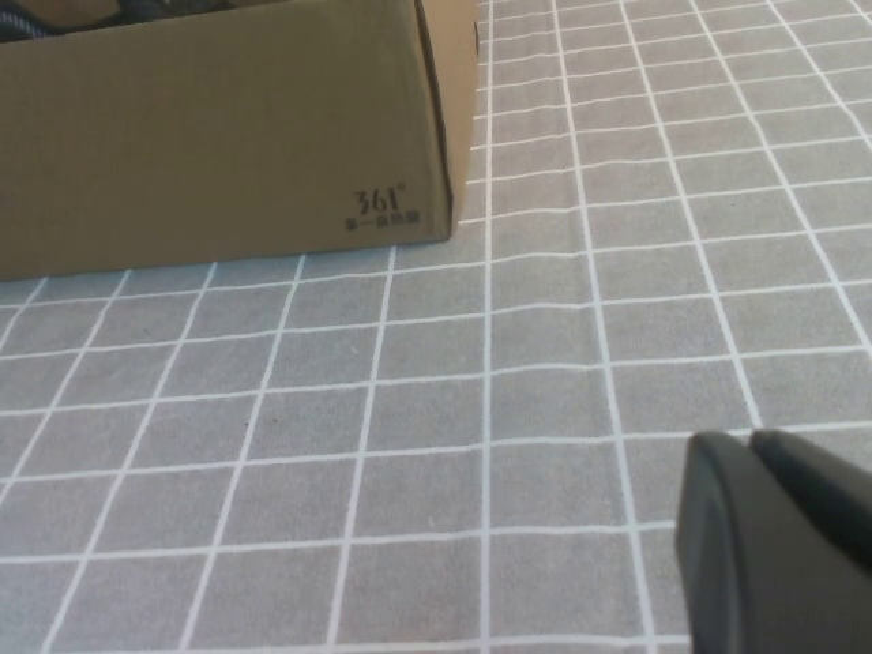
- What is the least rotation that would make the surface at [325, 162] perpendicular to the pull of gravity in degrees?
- 87°
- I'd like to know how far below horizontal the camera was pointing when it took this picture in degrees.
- 39°
